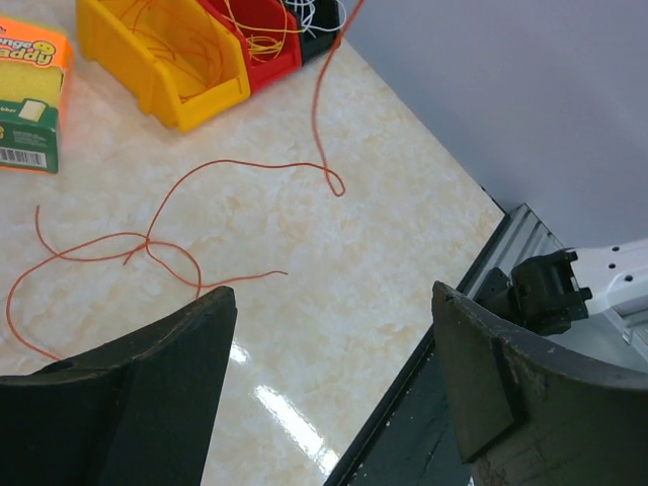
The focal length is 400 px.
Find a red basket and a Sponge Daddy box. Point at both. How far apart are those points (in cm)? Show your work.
Red basket: pixel (266, 68), depth: about 52.9 cm
Sponge Daddy box: pixel (34, 51), depth: about 35.1 cm
Difference in the image plane: about 19.1 cm
Depth difference = 52.9 - 35.1 = 17.8 cm
Straight-line distance = sqrt(difference in the image plane^2 + depth difference^2) = sqrt(19.1^2 + 17.8^2) = 26.1 cm
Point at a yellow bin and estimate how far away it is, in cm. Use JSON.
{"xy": [165, 48], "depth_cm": 51.1}
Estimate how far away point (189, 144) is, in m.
0.467
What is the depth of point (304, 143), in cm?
56.0
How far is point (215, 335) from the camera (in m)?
0.123
